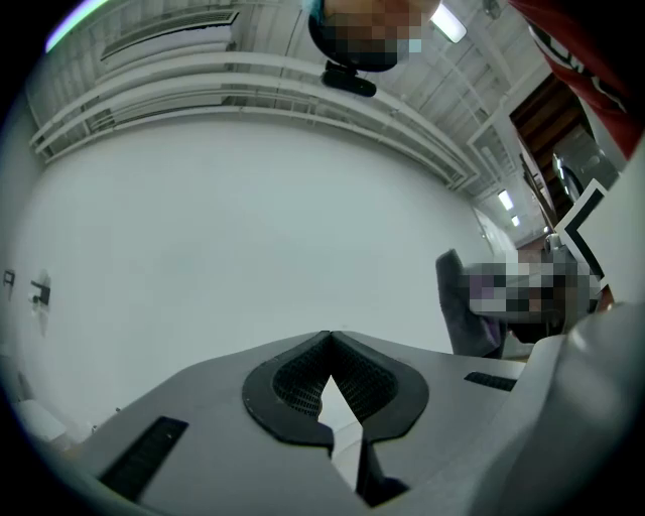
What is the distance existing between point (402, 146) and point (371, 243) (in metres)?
1.377

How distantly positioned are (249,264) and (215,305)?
0.190 m

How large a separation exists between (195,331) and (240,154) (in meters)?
0.928

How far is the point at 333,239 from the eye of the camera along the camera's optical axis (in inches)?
27.66

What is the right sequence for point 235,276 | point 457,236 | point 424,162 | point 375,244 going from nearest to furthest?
point 235,276 < point 375,244 < point 457,236 < point 424,162

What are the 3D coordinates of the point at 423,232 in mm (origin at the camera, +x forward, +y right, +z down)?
(1012, 730, -186)

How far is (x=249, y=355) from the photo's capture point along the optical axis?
0.070 m

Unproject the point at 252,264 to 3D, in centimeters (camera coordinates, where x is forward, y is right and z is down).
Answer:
(53.5, -27.4, 2.8)

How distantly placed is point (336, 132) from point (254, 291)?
5.031ft

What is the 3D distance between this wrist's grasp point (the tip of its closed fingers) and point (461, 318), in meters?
0.167

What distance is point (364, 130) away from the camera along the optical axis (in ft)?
3.756

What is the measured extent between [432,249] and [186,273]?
4.563ft

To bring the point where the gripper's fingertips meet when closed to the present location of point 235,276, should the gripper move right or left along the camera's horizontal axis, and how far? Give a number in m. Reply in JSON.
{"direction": "left", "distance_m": 0.333}

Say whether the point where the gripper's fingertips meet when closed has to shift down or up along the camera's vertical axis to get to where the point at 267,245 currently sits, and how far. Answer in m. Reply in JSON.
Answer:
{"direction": "up", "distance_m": 0.101}

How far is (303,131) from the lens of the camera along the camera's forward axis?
104.2cm

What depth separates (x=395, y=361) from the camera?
6.4cm

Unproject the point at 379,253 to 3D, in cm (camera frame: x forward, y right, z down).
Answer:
(76.5, 27.9, -1.9)

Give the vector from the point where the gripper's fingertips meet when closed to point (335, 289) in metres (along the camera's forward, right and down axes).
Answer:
(0.497, 0.030, 0.079)

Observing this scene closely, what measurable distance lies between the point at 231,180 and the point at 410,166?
1827mm

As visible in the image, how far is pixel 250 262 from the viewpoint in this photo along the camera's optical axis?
1.761 feet

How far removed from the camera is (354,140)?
4.112 feet

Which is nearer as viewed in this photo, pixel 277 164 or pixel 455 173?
pixel 277 164

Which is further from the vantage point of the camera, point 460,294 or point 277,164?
point 277,164

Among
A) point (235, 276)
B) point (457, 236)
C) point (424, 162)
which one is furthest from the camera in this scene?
point (424, 162)

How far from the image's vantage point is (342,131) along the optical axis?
125.7 cm

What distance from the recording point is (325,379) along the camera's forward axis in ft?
0.310

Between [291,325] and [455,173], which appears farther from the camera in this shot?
[455,173]
